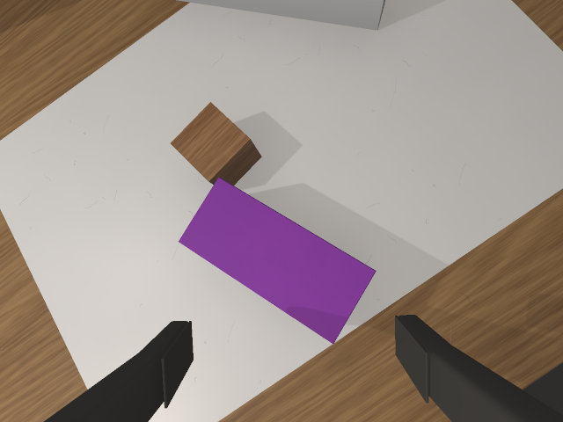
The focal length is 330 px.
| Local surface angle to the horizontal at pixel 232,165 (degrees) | 90 |
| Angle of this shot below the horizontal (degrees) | 79 |
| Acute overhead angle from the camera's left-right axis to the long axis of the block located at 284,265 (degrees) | 32 |
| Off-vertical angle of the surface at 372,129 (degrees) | 90 |
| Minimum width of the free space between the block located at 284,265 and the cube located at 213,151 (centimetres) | 1 |
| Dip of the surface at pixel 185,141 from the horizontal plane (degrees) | 0 |
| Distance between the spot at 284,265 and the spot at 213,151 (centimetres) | 9 |
